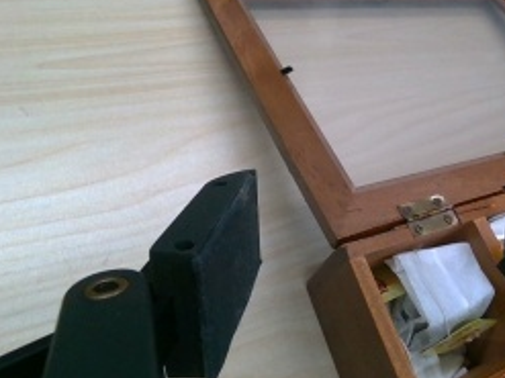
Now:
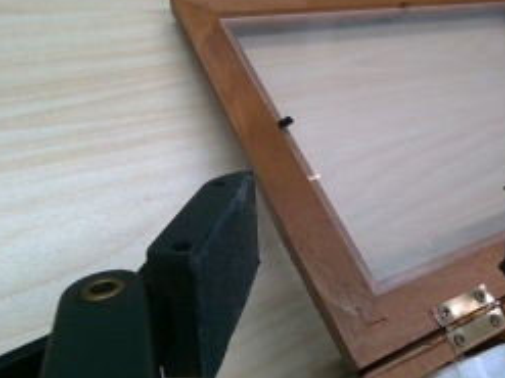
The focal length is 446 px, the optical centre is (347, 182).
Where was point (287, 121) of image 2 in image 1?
[288, 69]
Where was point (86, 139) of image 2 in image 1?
[123, 80]
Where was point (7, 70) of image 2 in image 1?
[59, 23]
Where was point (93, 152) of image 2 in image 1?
[128, 90]
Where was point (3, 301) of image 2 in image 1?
[59, 194]
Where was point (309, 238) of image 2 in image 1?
[303, 151]
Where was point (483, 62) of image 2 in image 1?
[460, 43]
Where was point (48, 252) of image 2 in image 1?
[93, 161]
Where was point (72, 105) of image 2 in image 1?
[111, 53]
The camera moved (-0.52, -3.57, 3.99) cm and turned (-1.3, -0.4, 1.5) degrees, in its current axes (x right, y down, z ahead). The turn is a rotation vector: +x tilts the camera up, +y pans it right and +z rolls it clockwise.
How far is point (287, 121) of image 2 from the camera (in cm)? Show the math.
Match in image 1: (288, 69)
Lens distortion: small
With the camera's turn undone = (288, 69) rotated by (1.3, 0.4, -1.5) degrees = (288, 60)
Disparity in y = 60 - 121 = -61 px
Pixels from centre = 60 - 182 = -122 px
Depth = (focal length * move down - pixels from centre * move ahead) / disparity = (446 * (-3.57) - (-122) * 3.99) / (-61) = (-1592.22 - (-486.78)) / (-61) = -1105.44 / (-61) = 18.1 cm
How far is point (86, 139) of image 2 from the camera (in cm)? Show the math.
Match in image 1: (123, 80)
Lens distortion: small
With the camera's turn undone = (123, 80) rotated by (1.3, 0.4, -1.5) degrees = (123, 76)
Disparity in y = 76 - 139 = -63 px
Pixels from centre = 76 - 182 = -106 px
Depth = (focal length * move down - pixels from centre * move ahead) / disparity = (446 * (-3.57) - (-106) * 3.99) / (-63) = (-1592.22 - (-422.94)) / (-63) = -1169.28 / (-63) = 18.6 cm
